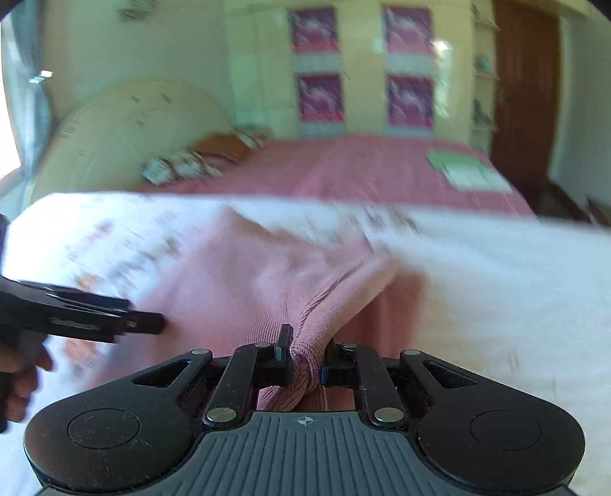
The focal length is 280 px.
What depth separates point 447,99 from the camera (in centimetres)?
180.6

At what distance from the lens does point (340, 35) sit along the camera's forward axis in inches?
66.53

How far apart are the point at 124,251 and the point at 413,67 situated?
90.92 inches

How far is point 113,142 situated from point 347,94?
1.77 meters

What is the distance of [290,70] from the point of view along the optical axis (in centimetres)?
198.1

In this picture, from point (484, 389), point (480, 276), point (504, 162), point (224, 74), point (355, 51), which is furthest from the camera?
point (504, 162)

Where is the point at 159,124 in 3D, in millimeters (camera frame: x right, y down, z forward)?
(-904, -865, 1434)

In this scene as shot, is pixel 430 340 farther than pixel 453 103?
No

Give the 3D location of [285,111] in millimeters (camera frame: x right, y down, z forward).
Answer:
(-181, -1332, 2226)

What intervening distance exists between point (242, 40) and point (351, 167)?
1.77 meters

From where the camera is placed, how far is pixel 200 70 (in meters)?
1.71

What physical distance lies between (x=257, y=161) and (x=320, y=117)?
3.100 ft

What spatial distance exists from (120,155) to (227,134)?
75.7 cm

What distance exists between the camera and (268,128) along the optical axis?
233.9 centimetres

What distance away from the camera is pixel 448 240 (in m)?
0.34

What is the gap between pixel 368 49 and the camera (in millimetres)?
1724

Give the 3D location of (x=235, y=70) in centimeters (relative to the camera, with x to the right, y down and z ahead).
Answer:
(-62.8, -172.2, 204.6)

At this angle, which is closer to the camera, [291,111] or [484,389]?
[484,389]

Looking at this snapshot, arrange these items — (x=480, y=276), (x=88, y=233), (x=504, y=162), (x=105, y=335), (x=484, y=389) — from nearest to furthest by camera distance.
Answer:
(x=484, y=389)
(x=105, y=335)
(x=480, y=276)
(x=88, y=233)
(x=504, y=162)

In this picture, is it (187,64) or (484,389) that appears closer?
(484,389)

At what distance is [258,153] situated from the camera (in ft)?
5.73

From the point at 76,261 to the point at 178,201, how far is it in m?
0.24

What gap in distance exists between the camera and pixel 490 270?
0.940ft
